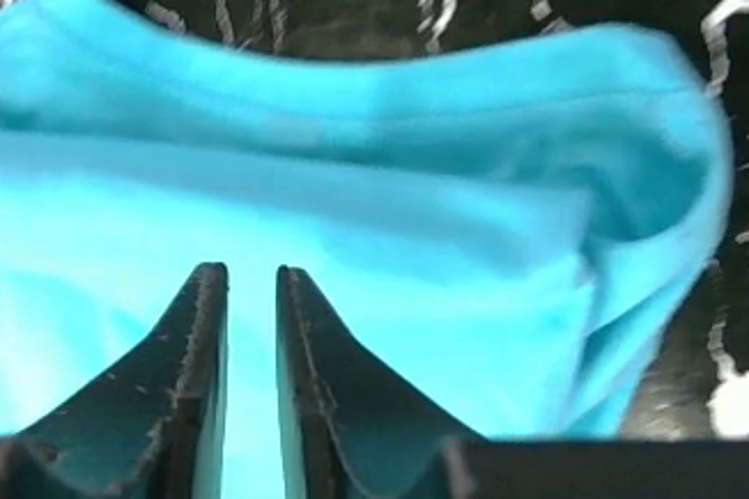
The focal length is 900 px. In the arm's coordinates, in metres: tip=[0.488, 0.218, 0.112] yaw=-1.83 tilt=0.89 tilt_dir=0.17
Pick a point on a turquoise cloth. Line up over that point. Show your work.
Turquoise cloth: pixel (504, 210)
Where the gripper would land: (367, 237)
Offset right in the image ≈ 0.028 m
Offset up in the image ≈ 0.006 m
Image right, in the arm's axes = (cos(yaw), sin(yaw)) = (cos(-1.83), sin(-1.83)) = (-0.256, -0.967)
Image up, in the arm's axes = (-sin(yaw), cos(yaw)) = (0.967, -0.256)
Move = offset right * image right + offset up * image up = 0.028 * (-0.256, -0.967) + 0.006 * (0.967, -0.256) = (-0.001, -0.029) m
Target = tip + move = (0.488, 0.218) + (-0.001, -0.029) = (0.487, 0.189) m
Distance to move = sqrt((-0.001)^2 + (-0.029)^2) = 0.029 m
Already lined up (within 0.02 m)? 0.029 >= 0.02, so no
